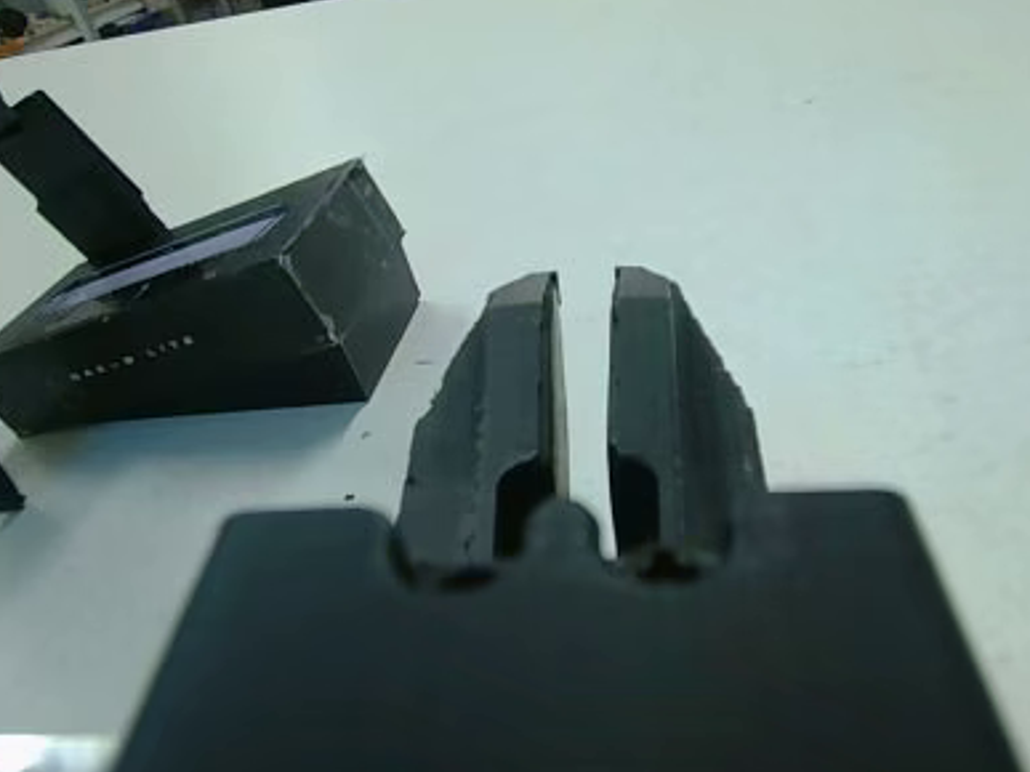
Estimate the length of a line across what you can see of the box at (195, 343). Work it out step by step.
True size ≈ 13.0 cm
Endpoints: (3, 421), (408, 259)
Apparent size = √((408 - 3)² + (421 - 259)²) = 436 px
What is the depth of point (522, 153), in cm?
33.7
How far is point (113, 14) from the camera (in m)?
3.774
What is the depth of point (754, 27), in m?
0.407
